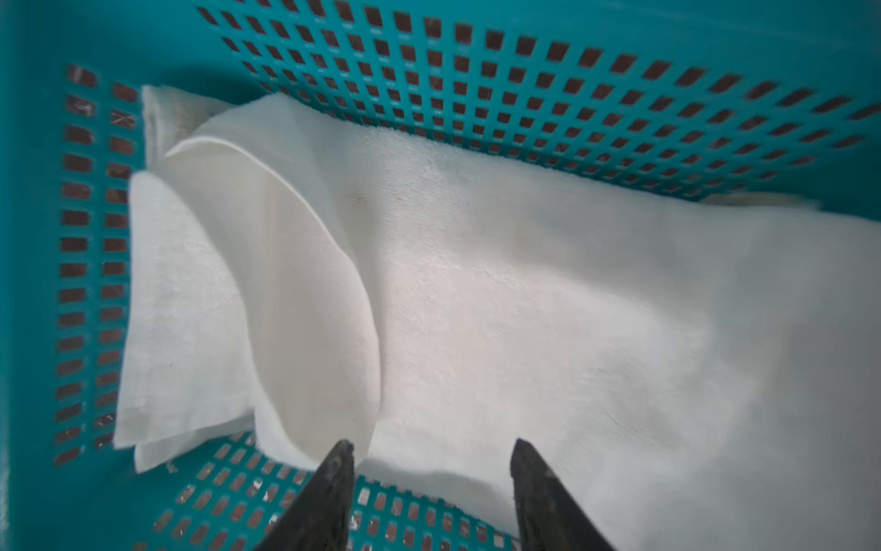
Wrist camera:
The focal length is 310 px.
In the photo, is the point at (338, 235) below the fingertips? no
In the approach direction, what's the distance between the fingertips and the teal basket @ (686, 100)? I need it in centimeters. 6.3
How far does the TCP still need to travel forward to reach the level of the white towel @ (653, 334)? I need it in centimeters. 5.0
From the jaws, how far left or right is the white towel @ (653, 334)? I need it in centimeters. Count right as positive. 10.1
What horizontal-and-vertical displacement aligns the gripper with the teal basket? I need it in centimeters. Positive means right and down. [9.3, -9.1]
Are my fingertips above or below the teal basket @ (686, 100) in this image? below
